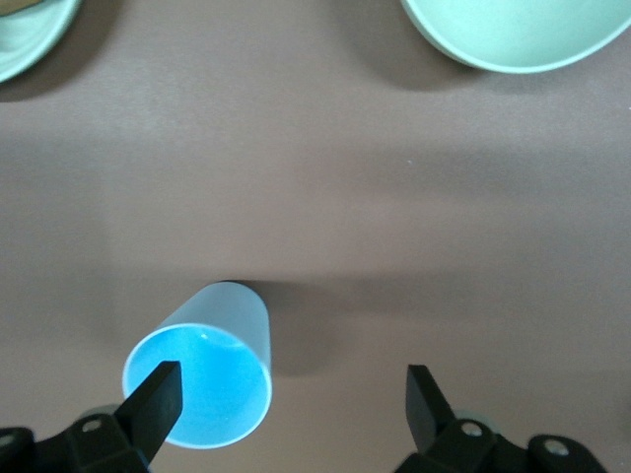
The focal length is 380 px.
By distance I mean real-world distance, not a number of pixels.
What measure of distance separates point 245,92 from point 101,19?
93 millimetres

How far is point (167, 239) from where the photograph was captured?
0.864ft

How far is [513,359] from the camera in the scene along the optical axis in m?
0.29

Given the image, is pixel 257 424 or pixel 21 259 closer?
pixel 257 424

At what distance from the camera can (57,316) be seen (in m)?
0.28

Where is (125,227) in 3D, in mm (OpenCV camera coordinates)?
(-132, -9, 261)

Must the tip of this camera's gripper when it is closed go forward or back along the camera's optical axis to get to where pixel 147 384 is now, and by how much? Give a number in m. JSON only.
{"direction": "back", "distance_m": 0.035}

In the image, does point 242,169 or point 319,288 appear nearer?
point 242,169

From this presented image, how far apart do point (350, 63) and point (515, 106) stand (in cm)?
10.9

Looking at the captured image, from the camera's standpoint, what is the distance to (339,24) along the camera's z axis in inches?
8.97

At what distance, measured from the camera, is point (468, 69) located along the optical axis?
0.24 m

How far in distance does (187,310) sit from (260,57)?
0.16 metres

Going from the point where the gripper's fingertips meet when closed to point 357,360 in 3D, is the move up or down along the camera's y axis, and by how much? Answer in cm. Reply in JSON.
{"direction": "down", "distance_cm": 2.9}

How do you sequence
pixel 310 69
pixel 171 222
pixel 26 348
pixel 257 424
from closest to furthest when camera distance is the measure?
pixel 257 424 < pixel 310 69 < pixel 171 222 < pixel 26 348

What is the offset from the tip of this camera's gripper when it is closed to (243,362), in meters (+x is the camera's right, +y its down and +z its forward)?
(-0.042, 0.022, 0.101)

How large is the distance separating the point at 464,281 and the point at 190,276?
0.20 m

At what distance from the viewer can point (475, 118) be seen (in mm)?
244

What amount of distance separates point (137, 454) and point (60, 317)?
0.24 m

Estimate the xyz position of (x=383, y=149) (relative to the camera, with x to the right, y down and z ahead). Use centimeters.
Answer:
(4.2, -6.0, 24.8)

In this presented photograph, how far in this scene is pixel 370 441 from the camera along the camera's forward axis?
312 mm

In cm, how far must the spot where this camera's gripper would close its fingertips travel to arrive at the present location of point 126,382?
9.6

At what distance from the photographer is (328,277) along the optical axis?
27.2 centimetres

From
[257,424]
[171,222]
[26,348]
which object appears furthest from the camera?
[26,348]

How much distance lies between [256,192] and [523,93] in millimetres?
182

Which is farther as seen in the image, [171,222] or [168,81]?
[171,222]

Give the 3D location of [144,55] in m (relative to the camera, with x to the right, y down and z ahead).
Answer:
(-0.106, -0.113, 0.231)

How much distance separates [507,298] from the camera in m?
0.28
